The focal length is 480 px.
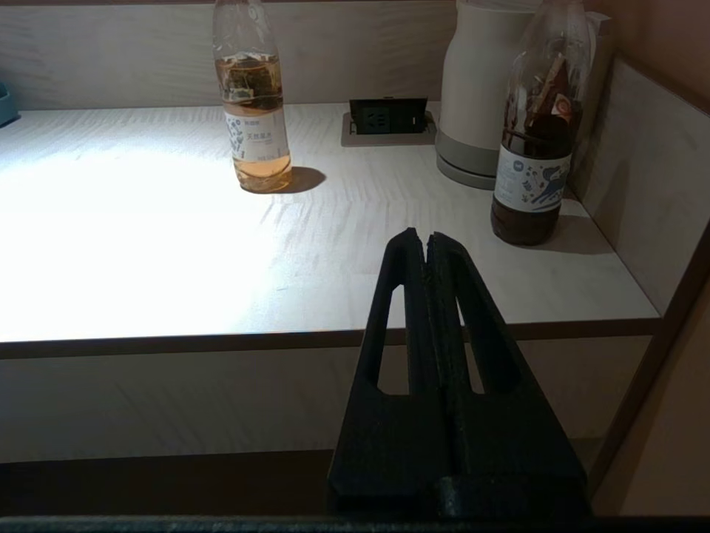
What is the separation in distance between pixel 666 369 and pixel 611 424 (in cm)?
9.0

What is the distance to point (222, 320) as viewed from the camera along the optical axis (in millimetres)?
398

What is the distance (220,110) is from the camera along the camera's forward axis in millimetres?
780

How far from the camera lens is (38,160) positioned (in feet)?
2.164

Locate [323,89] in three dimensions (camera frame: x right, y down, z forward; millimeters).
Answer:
(-48, -282, 776)

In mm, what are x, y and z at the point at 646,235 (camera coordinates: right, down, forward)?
(251, -26, 393)

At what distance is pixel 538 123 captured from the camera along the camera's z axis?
0.384 metres

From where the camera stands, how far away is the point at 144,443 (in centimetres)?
45.7

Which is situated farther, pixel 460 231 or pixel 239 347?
pixel 460 231

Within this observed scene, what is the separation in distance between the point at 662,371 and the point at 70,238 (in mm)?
586

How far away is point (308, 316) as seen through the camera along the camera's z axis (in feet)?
1.302

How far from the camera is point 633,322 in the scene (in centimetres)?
38.4

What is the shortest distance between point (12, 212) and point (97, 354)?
10.29 inches

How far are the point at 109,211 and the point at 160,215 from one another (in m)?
0.060

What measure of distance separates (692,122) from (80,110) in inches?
33.08

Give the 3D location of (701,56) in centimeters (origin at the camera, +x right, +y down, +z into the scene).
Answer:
(26.4, -16.0, 34.5)

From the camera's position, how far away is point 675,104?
0.346 metres

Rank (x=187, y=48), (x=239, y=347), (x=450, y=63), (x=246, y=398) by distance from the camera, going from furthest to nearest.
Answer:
(x=187, y=48)
(x=450, y=63)
(x=246, y=398)
(x=239, y=347)

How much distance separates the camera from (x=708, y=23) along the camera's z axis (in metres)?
0.336

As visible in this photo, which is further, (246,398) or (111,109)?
(111,109)

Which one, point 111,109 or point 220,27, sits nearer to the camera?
point 220,27

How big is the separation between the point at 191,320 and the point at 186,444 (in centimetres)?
13.8

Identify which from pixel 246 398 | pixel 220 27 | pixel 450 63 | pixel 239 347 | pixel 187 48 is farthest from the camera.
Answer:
pixel 187 48
